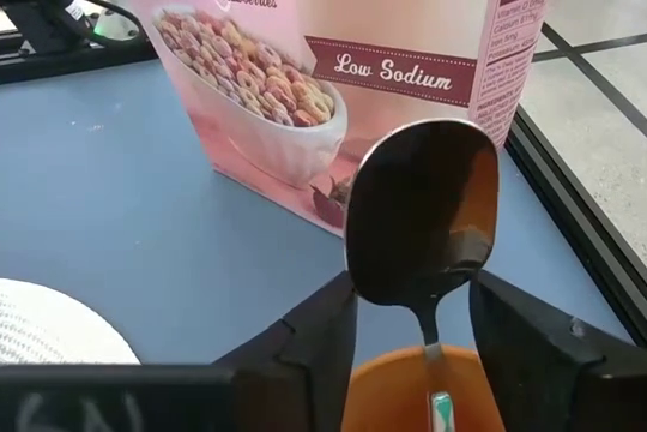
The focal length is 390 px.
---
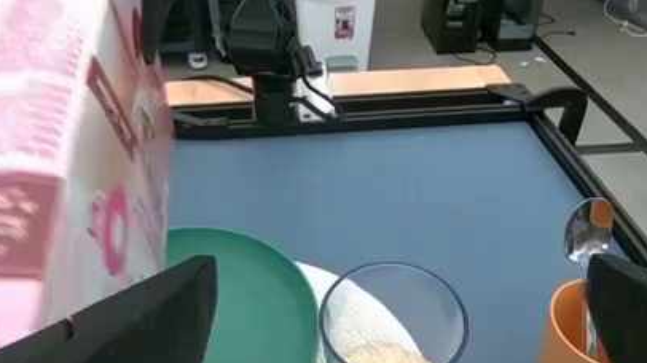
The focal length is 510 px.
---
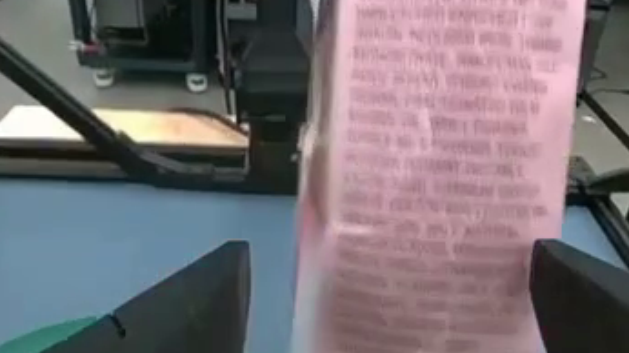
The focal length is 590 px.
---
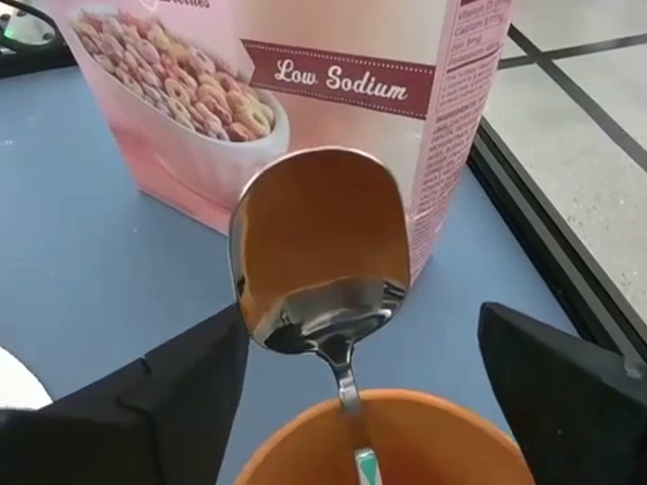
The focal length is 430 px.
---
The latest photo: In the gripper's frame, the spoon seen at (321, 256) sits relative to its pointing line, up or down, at 1 in up.
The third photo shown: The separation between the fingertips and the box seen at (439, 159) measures 1 in.
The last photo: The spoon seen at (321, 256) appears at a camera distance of 3 in.
